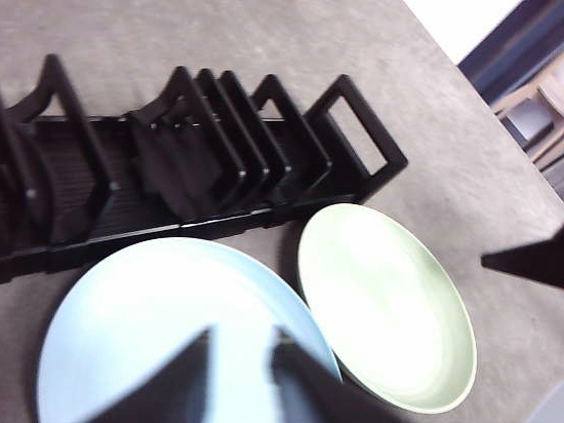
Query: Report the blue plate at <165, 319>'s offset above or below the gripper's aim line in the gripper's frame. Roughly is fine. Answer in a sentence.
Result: The TCP, moving up or down in the end effector's frame to center on the blue plate at <165, 319>, needs to go 87 millimeters down.
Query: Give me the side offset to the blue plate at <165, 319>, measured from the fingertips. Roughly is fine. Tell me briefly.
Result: Should be 54 millimeters left.
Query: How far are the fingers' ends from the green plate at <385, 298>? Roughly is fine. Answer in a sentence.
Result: The gap is 341 millimeters.
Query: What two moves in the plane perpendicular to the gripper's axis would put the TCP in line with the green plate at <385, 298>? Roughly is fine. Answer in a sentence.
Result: The gripper should go 135 millimeters right and 130 millimeters down.
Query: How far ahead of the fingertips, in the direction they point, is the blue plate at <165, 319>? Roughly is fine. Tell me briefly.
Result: 167 millimeters in the pointing direction.
